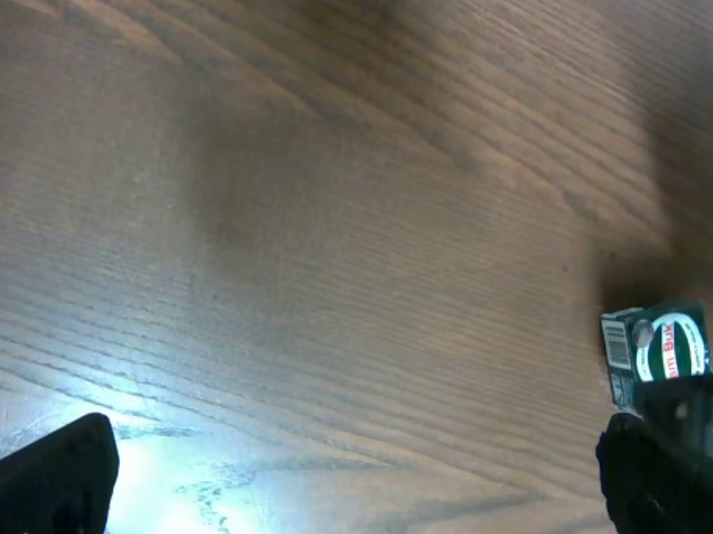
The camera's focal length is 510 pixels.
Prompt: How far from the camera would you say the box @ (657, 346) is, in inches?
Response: 12.3 inches or so.

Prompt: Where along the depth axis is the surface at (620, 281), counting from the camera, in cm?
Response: Depth: 33.9 centimetres.

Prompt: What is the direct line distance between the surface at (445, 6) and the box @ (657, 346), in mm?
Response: Straight line: 245 millimetres.

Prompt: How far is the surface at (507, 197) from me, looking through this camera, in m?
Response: That's 0.312 metres.

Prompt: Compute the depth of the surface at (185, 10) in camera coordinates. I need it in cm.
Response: 25.5 centimetres, roughly.

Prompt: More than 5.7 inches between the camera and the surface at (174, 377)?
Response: yes

